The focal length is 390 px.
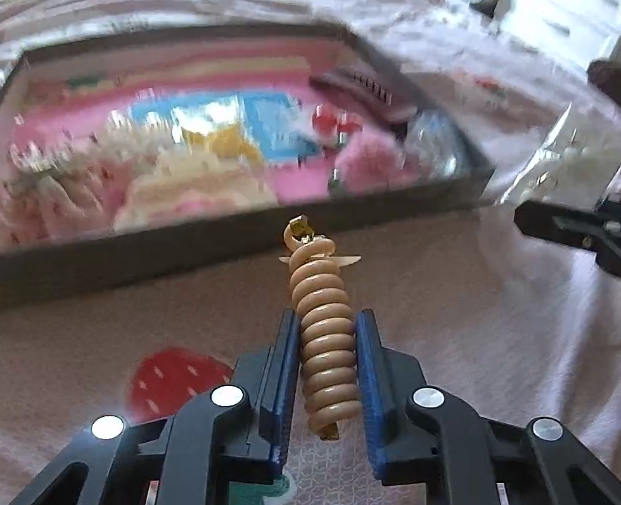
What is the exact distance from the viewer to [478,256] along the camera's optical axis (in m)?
0.205

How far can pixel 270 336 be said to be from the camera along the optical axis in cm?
15.8

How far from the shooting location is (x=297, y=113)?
27.1 cm

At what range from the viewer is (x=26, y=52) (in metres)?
0.225

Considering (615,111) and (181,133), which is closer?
(181,133)

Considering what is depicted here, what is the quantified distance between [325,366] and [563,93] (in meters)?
0.514

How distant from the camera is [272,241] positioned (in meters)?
0.178

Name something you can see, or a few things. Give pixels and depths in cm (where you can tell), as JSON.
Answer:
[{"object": "beige spiral hair tie", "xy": [322, 332]}, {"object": "shallow dark tray", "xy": [208, 241], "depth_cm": 16.0}, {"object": "bed", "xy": [485, 332], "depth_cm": 17.3}]

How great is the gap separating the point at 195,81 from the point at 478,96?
0.267 meters

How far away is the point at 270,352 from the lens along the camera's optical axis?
10.0cm

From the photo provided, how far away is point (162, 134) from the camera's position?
0.640 feet

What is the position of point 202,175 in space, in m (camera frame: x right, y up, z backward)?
(-0.049, 0.034, -0.169)

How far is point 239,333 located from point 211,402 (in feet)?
0.260

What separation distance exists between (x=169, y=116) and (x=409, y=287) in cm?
18.7

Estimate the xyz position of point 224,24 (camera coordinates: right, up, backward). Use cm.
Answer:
(-7.8, 19.8, -29.4)

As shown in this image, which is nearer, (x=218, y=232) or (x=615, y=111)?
(x=218, y=232)

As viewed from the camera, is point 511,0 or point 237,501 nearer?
point 237,501

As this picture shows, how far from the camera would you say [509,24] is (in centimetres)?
117.9
